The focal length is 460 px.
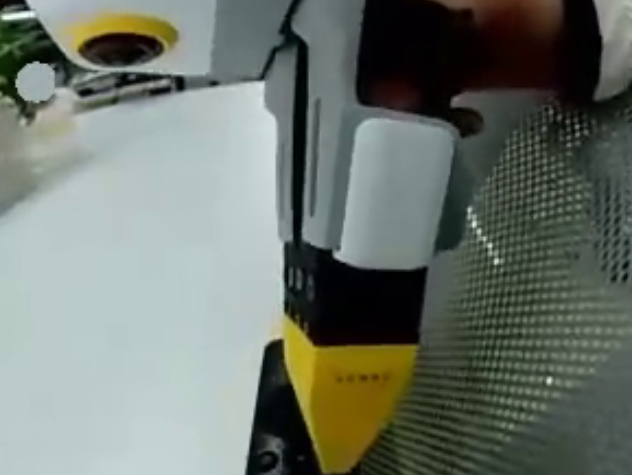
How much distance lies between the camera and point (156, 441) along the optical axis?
0.158m

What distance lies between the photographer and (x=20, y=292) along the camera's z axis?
281mm

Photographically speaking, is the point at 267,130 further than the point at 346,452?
Yes

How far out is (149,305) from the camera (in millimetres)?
247

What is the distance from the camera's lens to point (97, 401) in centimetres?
17.9

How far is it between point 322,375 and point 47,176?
0.633 m

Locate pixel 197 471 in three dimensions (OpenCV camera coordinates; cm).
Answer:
(-4.3, 8.1, 14.4)

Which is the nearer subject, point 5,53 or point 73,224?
point 73,224

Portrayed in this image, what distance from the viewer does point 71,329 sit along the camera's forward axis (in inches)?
9.16

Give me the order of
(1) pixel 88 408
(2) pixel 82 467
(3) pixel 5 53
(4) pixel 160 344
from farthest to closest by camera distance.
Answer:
(3) pixel 5 53 > (4) pixel 160 344 > (1) pixel 88 408 > (2) pixel 82 467

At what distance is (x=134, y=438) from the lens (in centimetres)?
15.9

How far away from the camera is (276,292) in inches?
9.86

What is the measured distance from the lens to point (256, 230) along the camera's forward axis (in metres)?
0.326

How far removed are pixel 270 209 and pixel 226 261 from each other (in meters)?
0.088

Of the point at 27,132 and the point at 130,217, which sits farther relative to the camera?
the point at 27,132

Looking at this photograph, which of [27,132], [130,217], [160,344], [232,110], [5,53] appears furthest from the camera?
[232,110]

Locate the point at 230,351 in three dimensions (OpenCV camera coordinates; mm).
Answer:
(-40, 52, 207)

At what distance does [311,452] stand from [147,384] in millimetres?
98

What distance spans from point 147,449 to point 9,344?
0.452 ft

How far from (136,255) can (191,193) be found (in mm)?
118

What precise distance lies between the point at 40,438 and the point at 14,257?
0.241m

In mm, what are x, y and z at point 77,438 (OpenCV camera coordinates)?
(-100, 77, 159)

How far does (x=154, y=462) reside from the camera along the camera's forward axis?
14.8 centimetres
